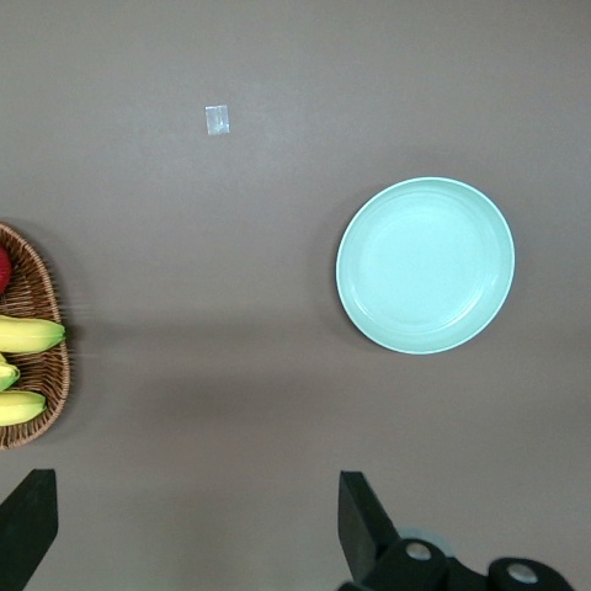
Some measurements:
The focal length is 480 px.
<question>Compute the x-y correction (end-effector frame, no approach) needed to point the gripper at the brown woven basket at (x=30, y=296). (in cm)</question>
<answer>left: 21.6 and up: 3.4</answer>
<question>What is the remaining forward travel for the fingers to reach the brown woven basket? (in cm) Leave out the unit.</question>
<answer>38.0</answer>
